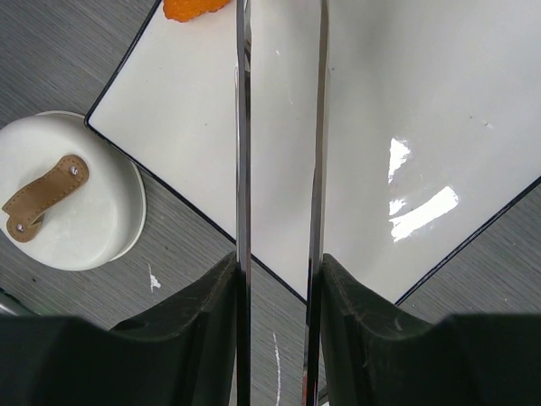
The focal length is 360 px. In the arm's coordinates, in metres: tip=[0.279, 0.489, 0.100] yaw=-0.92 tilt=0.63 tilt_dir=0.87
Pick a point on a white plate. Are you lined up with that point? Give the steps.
White plate: pixel (455, 90)
Going straight down, the gripper lands at: (299, 218)
Gap right in the image ≈ 0.080 m
Gap up in the image ≈ 0.071 m
Image right, in the arm's axes = (cos(yaw), sin(yaw)) = (cos(-0.92), sin(-0.92)) = (0.606, -0.796)
Image up, in the arm's axes = (-sin(yaw), cos(yaw)) = (0.796, 0.606)
Move = gap right × image right + gap up × image up = 0.080 × (0.606, -0.796) + 0.071 × (0.796, 0.606) = (0.105, -0.021) m
Target = tip + move = (0.279, 0.489) + (0.105, -0.021) = (0.384, 0.468) m
Length of the move = √(0.105² + (-0.021)²) = 0.107 m
Lined up (within 0.02 m)? 0.107 ≥ 0.02, so no
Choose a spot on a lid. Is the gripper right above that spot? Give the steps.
Lid: pixel (89, 224)
Going straight down, the gripper lands at: (299, 218)
Gap right in the image ≈ -0.135 m
Gap up in the image ≈ -0.008 m
Image right, in the arm's axes = (cos(yaw), sin(yaw)) = (cos(-0.92), sin(-0.92)) = (0.606, -0.796)
Image up, in the arm's axes = (-sin(yaw), cos(yaw)) = (0.796, 0.606)
Move = gap right × image right + gap up × image up = -0.135 × (0.606, -0.796) + (-0.008) × (0.796, 0.606) = (-0.088, 0.103) m
Target = tip + move = (0.279, 0.489) + (-0.088, 0.103) = (0.191, 0.592) m
Length of the move = √((-0.088)² + 0.103²) = 0.135 m
Lined up (within 0.02 m)? 0.135 ≥ 0.02, so no
